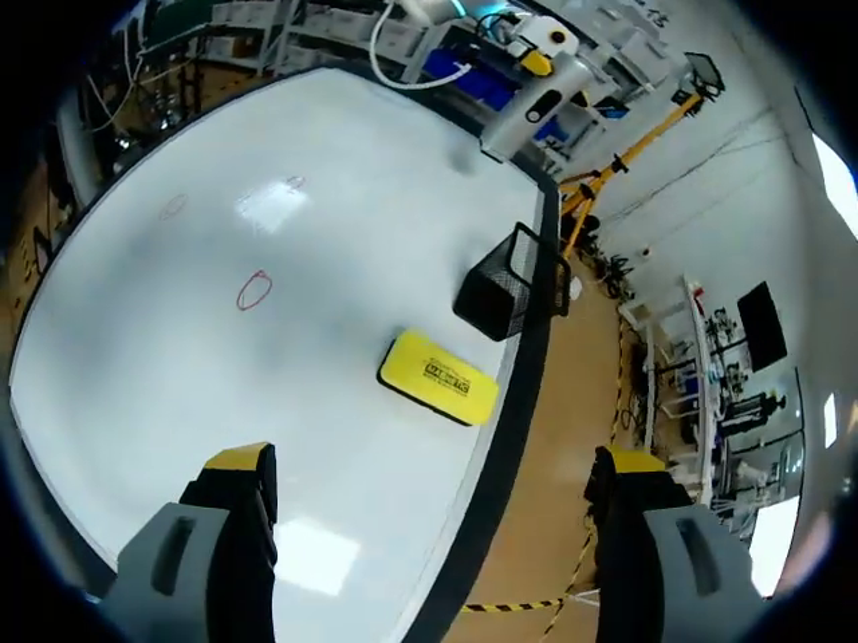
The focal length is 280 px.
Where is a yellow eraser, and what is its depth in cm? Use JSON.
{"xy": [418, 369], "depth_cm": 23.8}
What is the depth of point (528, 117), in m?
0.257
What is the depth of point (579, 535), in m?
1.195
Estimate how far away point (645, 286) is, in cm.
236.0
